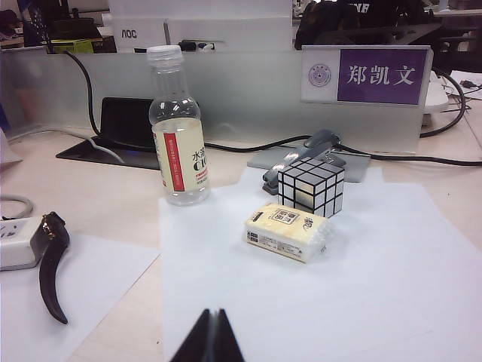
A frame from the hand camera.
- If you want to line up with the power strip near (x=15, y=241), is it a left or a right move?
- left
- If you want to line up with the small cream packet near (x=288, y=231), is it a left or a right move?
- right
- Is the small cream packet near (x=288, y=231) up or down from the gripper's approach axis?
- down
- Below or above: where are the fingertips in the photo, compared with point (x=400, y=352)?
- above
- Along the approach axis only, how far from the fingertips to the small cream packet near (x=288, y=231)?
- 8.4in
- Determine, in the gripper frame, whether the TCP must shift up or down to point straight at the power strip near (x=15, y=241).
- down
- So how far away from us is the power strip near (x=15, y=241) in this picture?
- 14.3in
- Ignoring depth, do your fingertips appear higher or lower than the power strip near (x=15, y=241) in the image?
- lower
